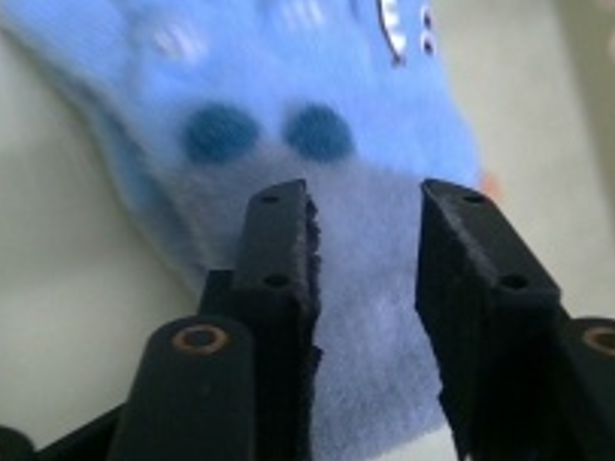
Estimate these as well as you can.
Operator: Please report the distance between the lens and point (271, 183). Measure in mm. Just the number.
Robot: 107
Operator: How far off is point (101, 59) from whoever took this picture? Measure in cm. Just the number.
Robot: 12
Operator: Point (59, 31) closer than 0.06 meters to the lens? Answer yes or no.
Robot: No.
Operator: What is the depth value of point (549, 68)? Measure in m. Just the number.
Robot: 0.19
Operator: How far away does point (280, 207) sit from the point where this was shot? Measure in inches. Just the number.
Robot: 4
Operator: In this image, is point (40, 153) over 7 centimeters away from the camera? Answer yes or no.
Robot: Yes.
